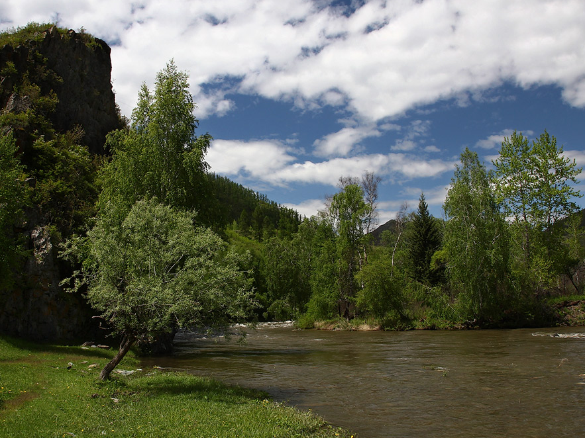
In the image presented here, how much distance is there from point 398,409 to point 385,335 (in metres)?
29.2

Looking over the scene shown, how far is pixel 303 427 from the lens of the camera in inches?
456

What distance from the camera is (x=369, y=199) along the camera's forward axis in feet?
183

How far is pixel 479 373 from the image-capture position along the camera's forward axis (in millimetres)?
20271

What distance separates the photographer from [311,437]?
10.8 m

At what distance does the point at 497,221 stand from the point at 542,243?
548 centimetres

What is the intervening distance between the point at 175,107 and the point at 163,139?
2756 mm

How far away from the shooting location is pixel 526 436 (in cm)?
1146

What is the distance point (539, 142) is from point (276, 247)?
144 feet

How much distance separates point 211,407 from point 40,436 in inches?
201

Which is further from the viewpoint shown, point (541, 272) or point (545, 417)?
point (541, 272)

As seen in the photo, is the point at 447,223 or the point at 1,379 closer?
the point at 1,379

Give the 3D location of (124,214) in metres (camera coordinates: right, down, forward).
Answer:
(-11.76, -0.34, 28.27)

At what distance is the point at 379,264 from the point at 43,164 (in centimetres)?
3696

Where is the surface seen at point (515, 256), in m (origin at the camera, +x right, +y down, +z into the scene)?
(25.24, 4.25, 47.05)

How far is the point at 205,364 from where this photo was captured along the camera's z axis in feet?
84.3

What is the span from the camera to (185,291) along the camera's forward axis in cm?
1600

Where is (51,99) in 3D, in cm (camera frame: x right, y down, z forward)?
(-2678, -1326, 4471)

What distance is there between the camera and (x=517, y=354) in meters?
25.6

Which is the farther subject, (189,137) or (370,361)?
(189,137)

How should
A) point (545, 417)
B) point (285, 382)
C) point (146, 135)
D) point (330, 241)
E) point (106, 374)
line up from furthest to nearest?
1. point (330, 241)
2. point (146, 135)
3. point (285, 382)
4. point (106, 374)
5. point (545, 417)

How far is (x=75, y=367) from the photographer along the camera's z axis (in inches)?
749

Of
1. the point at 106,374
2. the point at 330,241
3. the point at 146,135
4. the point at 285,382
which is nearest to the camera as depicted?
the point at 106,374
